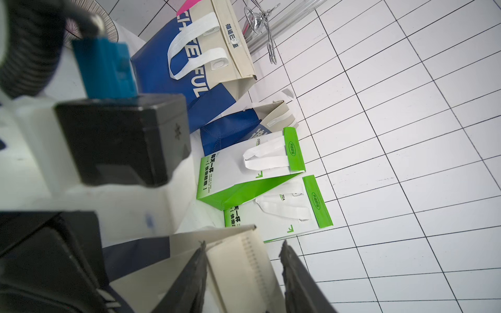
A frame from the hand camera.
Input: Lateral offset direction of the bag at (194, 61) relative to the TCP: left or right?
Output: Left.
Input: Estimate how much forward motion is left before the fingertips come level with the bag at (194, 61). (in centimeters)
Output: Around 30.2 cm.
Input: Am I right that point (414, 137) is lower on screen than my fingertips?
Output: No.
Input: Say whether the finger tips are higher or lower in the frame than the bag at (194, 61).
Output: Lower.
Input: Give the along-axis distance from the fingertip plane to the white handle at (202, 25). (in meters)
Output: Around 0.340 m.
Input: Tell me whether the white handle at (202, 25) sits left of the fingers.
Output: Yes.
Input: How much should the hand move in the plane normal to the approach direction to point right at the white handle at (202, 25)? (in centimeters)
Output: Left by 8.2 cm, then up by 14.8 cm.
